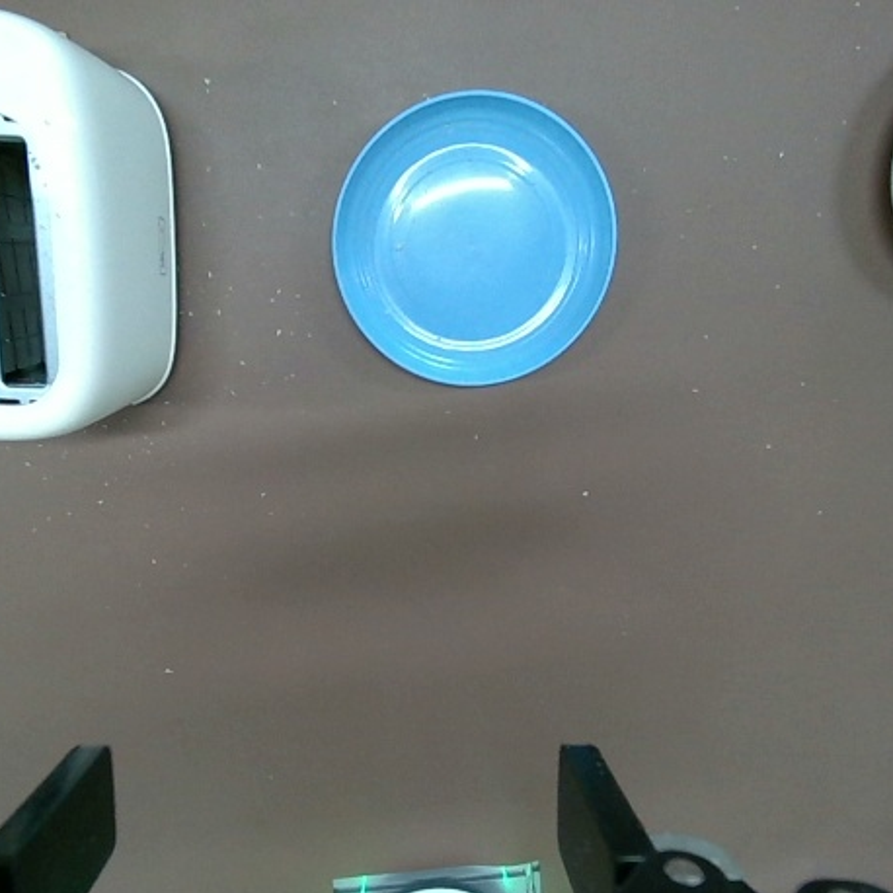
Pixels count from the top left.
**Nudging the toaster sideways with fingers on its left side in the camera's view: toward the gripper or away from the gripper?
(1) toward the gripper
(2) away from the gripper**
(1) toward the gripper

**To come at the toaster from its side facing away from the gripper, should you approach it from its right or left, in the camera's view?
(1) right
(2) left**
(2) left

